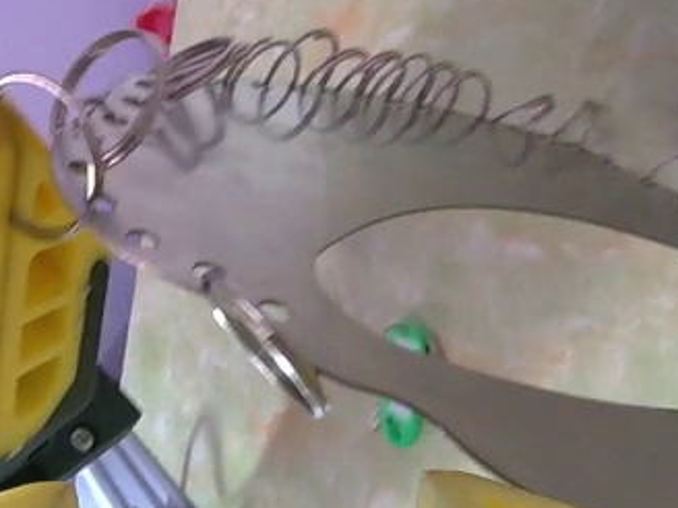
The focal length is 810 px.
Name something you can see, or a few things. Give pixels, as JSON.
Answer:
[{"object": "loose ring", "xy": [269, 345]}]

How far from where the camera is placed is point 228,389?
45.9 cm

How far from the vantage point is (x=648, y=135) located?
9.56 inches

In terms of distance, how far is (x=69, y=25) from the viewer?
0.647m

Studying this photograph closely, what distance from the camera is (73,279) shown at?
13.0 centimetres

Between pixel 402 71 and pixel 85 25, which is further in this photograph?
pixel 85 25

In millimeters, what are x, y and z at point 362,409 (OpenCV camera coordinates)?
(9, 65, 349)

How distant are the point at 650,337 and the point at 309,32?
9.81 inches

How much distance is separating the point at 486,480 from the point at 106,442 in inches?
4.18

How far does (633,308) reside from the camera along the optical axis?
243mm

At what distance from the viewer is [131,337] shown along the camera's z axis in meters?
0.616

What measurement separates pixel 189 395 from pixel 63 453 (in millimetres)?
353

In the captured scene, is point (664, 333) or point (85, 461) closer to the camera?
point (85, 461)

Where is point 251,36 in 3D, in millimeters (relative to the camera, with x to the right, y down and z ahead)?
(-54, -132, 479)

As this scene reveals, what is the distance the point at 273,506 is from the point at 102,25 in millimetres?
444

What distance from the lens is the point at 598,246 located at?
0.255 m

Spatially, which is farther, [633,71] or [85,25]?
[85,25]

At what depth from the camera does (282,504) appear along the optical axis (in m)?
0.398
